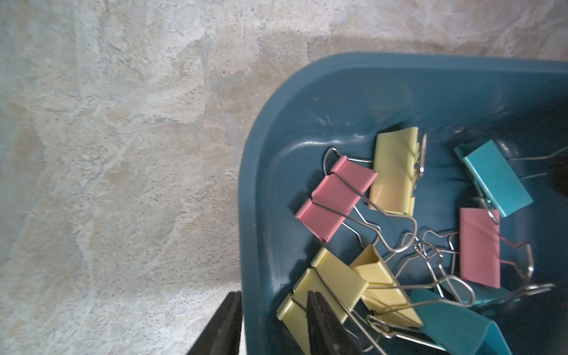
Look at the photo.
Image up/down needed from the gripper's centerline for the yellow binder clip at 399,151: Up
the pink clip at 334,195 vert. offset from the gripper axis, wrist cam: Up: 0.02 m
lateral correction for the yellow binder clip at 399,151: Right
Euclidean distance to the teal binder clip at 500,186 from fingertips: 0.17 m
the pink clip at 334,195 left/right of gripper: Right
